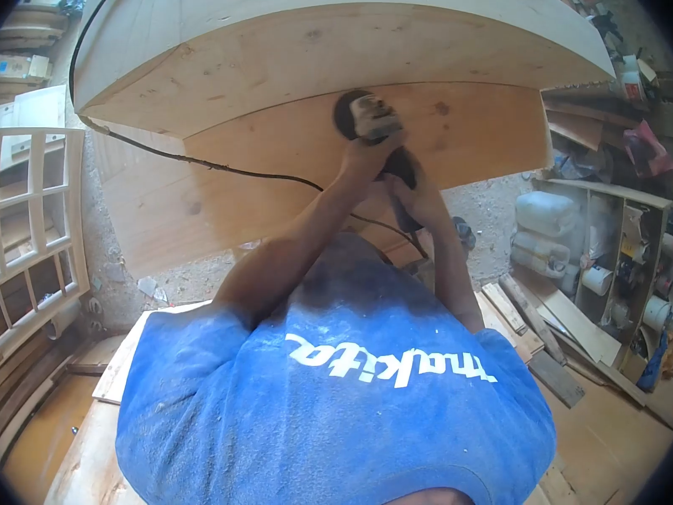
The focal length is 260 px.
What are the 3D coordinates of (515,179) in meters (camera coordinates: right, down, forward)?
(1.285, -0.513, 1.463)

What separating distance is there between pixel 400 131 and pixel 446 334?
318 mm

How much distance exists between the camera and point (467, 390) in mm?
198

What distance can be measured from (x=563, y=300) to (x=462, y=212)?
3.583 ft

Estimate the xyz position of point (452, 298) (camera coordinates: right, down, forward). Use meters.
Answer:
(0.188, 0.074, 0.385)

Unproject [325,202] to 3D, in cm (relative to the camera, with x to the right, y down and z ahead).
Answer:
(-1.6, -7.2, 36.8)

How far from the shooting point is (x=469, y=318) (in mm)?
380

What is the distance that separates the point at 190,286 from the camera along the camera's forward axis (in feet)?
4.45

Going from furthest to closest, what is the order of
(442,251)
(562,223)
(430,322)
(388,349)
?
(562,223) → (442,251) → (430,322) → (388,349)

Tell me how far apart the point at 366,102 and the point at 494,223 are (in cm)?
157.0

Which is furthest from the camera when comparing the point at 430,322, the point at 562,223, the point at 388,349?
the point at 562,223

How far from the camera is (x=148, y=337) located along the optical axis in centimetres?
23.4

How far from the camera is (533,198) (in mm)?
1306

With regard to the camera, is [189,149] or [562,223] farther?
[562,223]

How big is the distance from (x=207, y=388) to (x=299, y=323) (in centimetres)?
11.9

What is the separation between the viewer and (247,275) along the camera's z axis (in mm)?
342

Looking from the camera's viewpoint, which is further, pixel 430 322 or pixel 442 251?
pixel 442 251

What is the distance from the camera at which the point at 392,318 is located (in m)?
0.30

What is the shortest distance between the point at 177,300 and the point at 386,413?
1575 millimetres

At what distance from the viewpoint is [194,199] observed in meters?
0.46

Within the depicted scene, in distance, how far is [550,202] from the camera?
119.3 centimetres

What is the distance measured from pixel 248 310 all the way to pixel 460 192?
1.50 meters

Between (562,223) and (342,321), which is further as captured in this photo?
(562,223)
